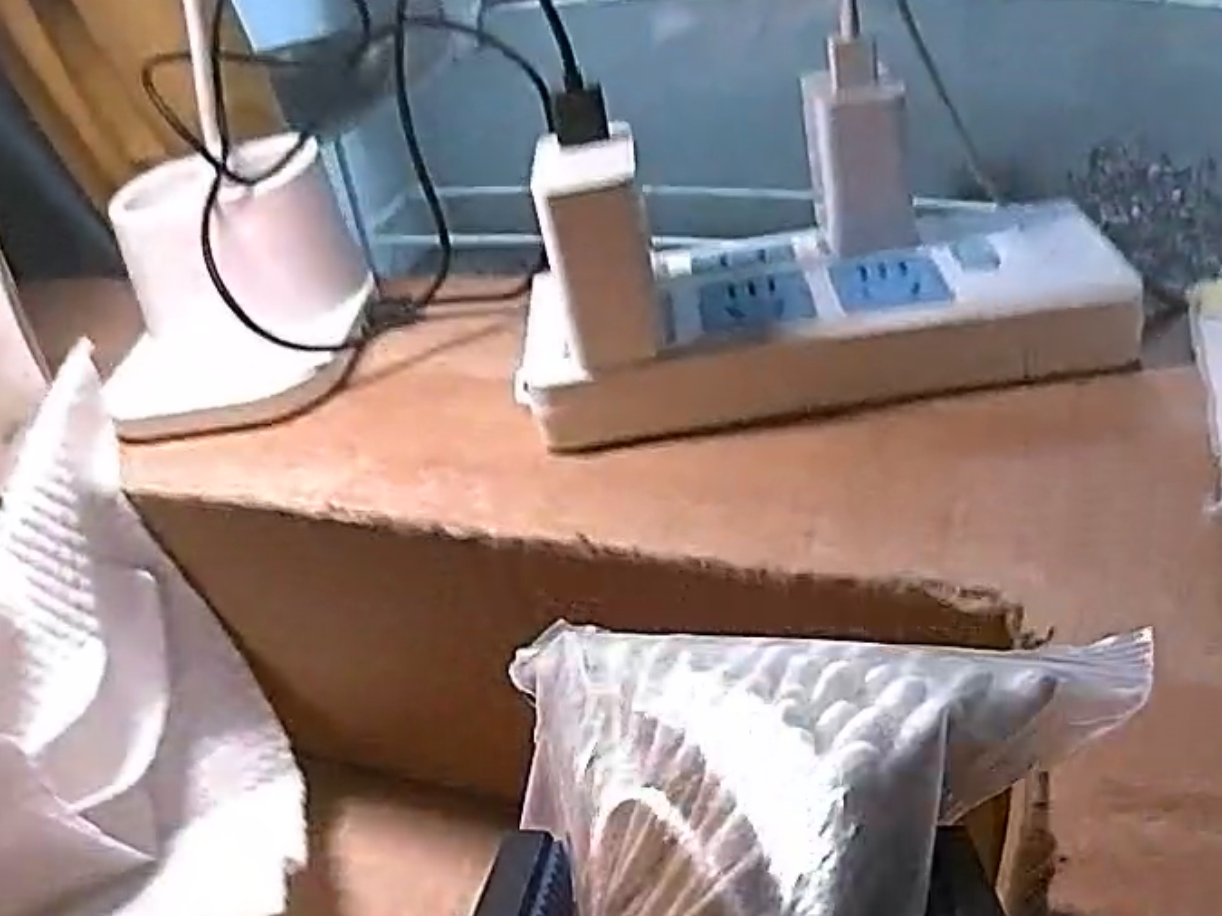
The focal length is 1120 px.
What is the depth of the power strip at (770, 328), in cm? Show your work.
Physical span ≈ 19.2 cm
Edges: (520, 366), (1136, 273)
Span in the image = √((1136 - 520)² + (366 - 273)²) = 623 px
Depth = focal length · physical span / span in the image = 1120 · 19.2 / 623 = 34.5 cm
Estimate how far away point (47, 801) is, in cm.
19.3
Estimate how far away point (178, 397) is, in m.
0.370
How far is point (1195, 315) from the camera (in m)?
0.329
